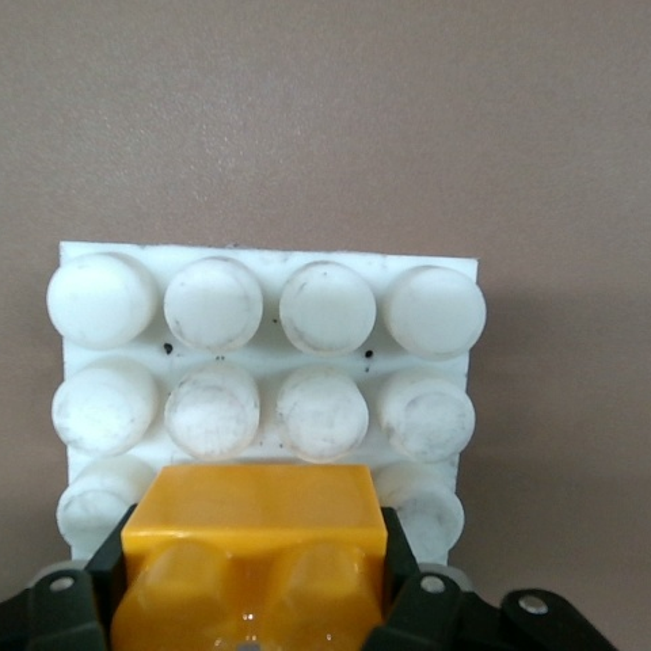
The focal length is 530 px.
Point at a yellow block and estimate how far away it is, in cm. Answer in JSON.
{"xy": [247, 555], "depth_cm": 12.1}
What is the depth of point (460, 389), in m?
0.155
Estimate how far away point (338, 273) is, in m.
0.148
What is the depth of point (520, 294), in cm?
17.0
